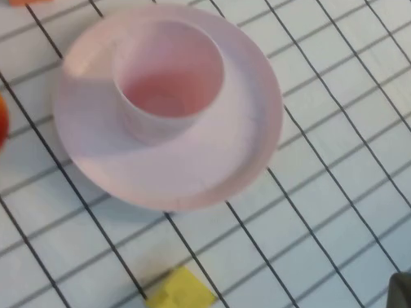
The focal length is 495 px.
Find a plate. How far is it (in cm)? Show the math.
Location: (230, 157)
Edge pixels: (60, 77), (279, 138)
Span in pixels = √((279 − 60)² + (138 − 77)²) = 227 px
Actual span ≈ 18.3 cm
Depth = focal length × actual span / span in pixels = 495 × 18.3 / 227 = 39.9 cm
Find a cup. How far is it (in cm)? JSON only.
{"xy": [168, 81], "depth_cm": 40.5}
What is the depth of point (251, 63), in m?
0.443
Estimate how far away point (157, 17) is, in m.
0.428
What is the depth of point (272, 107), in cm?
43.7
